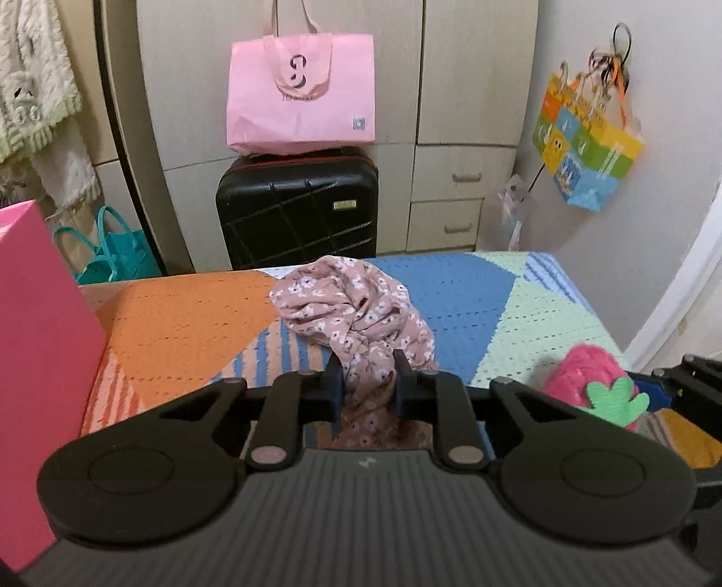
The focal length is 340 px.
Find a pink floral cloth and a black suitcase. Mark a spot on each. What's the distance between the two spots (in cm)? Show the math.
Pink floral cloth: at (357, 307), depth ≈ 14.8 cm
Black suitcase: at (298, 212), depth ≈ 68.6 cm
Offset in the image plane ≈ 20.2 cm
Depth offset = 68.6 - 14.8 = 53.8 cm
Distance = sqrt(offset in the image plane^2 + depth offset^2) = sqrt(20.2^2 + 53.8^2) = 57.5 cm
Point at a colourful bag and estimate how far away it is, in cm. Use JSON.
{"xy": [587, 145], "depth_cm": 50.7}
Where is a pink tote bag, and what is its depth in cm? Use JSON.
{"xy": [300, 90], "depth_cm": 62.0}
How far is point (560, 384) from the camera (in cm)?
12.9
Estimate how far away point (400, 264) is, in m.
0.25
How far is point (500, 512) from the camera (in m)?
0.04
